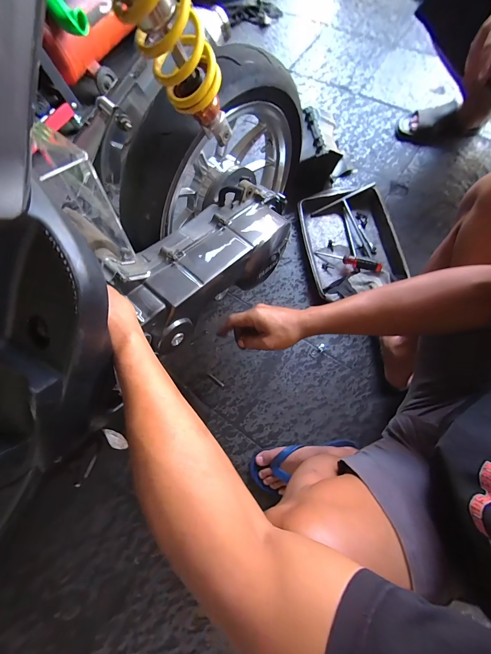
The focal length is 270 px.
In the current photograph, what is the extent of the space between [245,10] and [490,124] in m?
1.044

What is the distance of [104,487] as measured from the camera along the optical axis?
709mm

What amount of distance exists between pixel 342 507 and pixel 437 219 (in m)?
0.848

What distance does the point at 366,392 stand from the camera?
0.688 m

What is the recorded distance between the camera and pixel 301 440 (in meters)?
0.665

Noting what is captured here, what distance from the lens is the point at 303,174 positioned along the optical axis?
805mm

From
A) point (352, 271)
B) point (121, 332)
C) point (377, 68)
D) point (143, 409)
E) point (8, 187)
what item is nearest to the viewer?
point (8, 187)

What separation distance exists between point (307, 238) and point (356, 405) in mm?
493

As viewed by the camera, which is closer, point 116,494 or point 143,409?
point 143,409

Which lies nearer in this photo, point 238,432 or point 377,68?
point 238,432

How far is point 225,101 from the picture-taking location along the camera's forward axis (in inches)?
15.49

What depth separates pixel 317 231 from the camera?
0.820m

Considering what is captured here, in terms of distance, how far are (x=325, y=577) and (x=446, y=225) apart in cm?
91.0

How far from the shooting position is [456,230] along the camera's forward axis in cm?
42.1

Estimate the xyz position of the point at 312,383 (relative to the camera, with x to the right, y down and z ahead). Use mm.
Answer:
(175, 149, 707)

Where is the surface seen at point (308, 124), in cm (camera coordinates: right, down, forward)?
(17.7, -56.4, 75.1)

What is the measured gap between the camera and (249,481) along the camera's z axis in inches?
25.49

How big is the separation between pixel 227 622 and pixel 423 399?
1.450ft

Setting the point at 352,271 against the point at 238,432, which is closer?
the point at 238,432

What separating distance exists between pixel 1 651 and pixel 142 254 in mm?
924

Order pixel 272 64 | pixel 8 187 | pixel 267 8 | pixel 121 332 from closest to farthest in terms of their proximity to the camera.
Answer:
1. pixel 8 187
2. pixel 121 332
3. pixel 272 64
4. pixel 267 8

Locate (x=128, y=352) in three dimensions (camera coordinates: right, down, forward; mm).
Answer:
(-126, 28, 290)

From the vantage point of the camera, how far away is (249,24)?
3.555 feet
